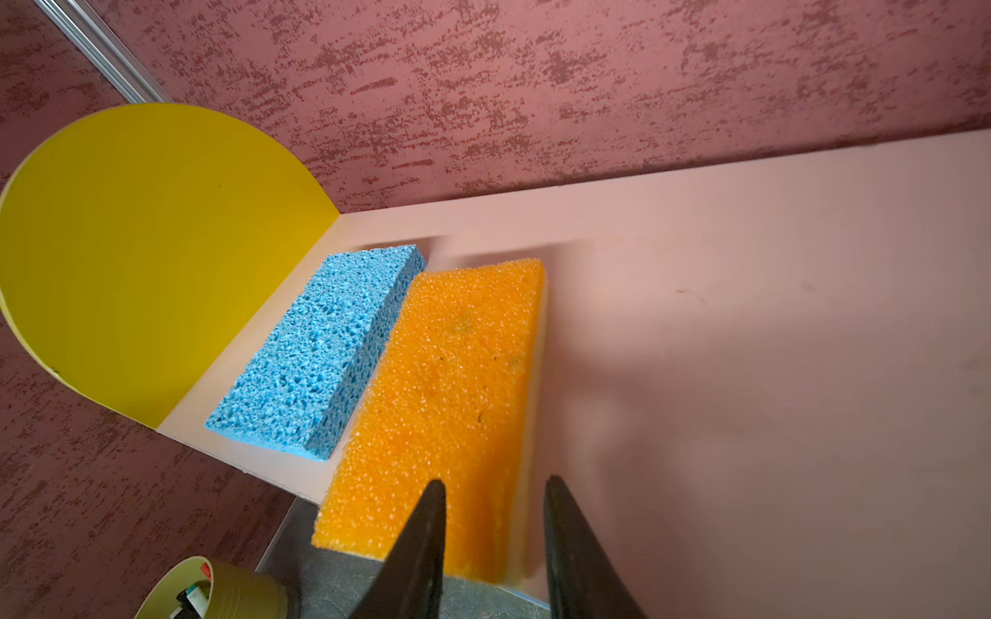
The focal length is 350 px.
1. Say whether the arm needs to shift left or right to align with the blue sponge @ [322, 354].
left
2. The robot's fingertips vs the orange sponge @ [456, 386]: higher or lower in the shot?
lower
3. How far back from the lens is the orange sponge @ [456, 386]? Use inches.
5.2
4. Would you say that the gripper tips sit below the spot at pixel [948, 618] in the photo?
no
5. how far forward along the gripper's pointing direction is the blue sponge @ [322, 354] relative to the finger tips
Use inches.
3.4
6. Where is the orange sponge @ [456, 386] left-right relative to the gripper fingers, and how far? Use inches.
0.4 left
